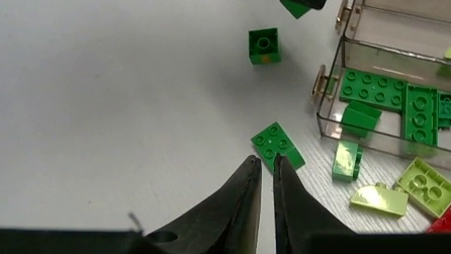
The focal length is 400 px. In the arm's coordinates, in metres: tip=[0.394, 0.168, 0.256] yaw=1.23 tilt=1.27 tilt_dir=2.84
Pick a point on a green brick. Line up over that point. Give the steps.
Green brick: pixel (348, 156)
Spot straight below the gripper: (306, 233)
Offset right in the image ≈ 0.041 m
Offset up in the image ≈ 0.063 m
Image right, in the arm's axes = (cos(yaw), sin(yaw)) = (cos(1.23), sin(1.23)) = (0.334, 0.942)
Image up, in the arm's axes = (-sin(yaw), cos(yaw)) = (-0.942, 0.334)
Move = offset right · image right + offset up · image up = 0.041 · (0.334, 0.942) + 0.063 · (-0.942, 0.334) = (-0.046, 0.060) m
Target = tip + move = (0.394, 0.168) + (-0.046, 0.060) = (0.348, 0.228) m
Distance to move = √((-0.046)² + 0.060²) = 0.076 m
Already lined up (within 0.02 m)? 0.076 ≥ 0.02, so no
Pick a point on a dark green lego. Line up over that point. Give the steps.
Dark green lego: pixel (262, 39)
Spot straight below the gripper: (306, 233)
Offset right in the image ≈ -0.041 m
Offset up in the image ≈ 0.194 m
Image right, in the arm's axes = (cos(yaw), sin(yaw)) = (cos(1.23), sin(1.23)) = (0.334, 0.942)
Image up, in the arm's axes = (-sin(yaw), cos(yaw)) = (-0.942, 0.334)
Move = offset right · image right + offset up · image up = -0.041 · (0.334, 0.942) + 0.194 · (-0.942, 0.334) = (-0.196, 0.026) m
Target = tip + move = (0.394, 0.168) + (-0.196, 0.026) = (0.198, 0.194) m
Distance to move = √((-0.196)² + 0.026²) = 0.198 m
Already lined up (within 0.02 m)? 0.198 ≥ 0.02, so no
